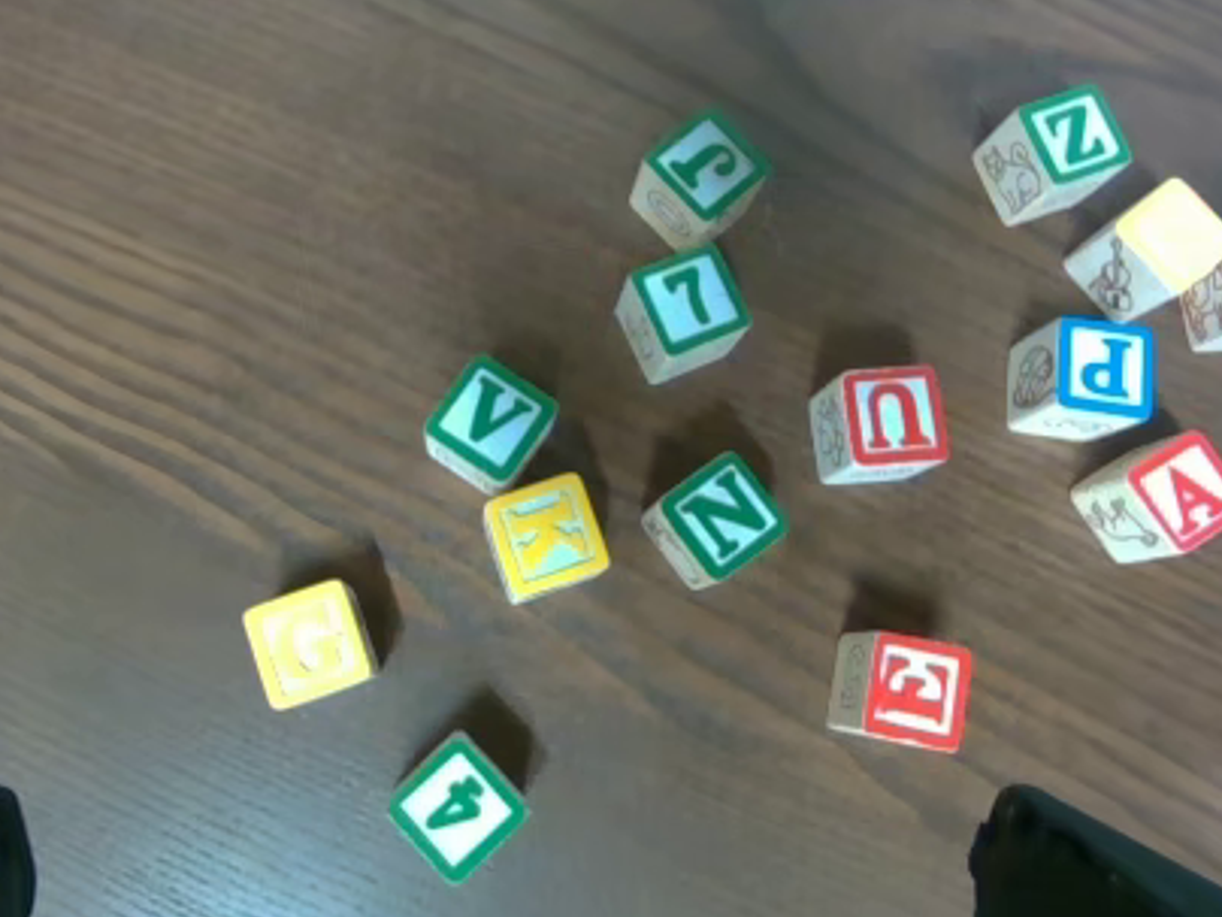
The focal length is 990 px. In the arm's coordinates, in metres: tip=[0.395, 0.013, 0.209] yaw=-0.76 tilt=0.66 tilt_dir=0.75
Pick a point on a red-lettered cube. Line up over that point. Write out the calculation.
Red-lettered cube: at (899, 691)
Spot straight below the gripper: (456, 746)
Offset right in the picture ≈ 0.128 m
Offset up in the picture ≈ 0.017 m
Picture right, in the arm's axes = (cos(yaw), sin(yaw)) = (cos(-0.76), sin(-0.76)) = (0.725, -0.689)
Picture up, in the arm's axes = (-sin(yaw), cos(yaw)) = (0.689, 0.725)
Move = offset right * picture right + offset up * picture up = 0.128 * (0.725, -0.689) + 0.017 * (0.689, 0.725) = (0.105, -0.076) m
Target = tip + move = (0.395, 0.013) + (0.105, -0.076) = (0.500, -0.063) m
Length of the move = sqrt(0.105^2 + (-0.076)^2) = 0.130 m
Already lined up (within 0.02 m)? 0.130 >= 0.02, so no
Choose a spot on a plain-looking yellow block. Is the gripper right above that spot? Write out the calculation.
Plain-looking yellow block: at (300, 627)
Spot straight below the gripper: (456, 746)
Offset right in the picture ≈ -0.045 m
Offset up in the picture ≈ 0.033 m
Picture right, in the arm's axes = (cos(yaw), sin(yaw)) = (cos(-0.76), sin(-0.76)) = (0.725, -0.689)
Picture up, in the arm's axes = (-sin(yaw), cos(yaw)) = (0.689, 0.725)
Move = offset right * picture right + offset up * picture up = -0.045 * (0.725, -0.689) + 0.033 * (0.689, 0.725) = (-0.010, 0.055) m
Target = tip + move = (0.395, 0.013) + (-0.010, 0.055) = (0.385, 0.068) m
Length of the move = sqrt((-0.010)^2 + 0.055^2) = 0.056 m
Lined up (within 0.02 m)? 0.056 >= 0.02, so no
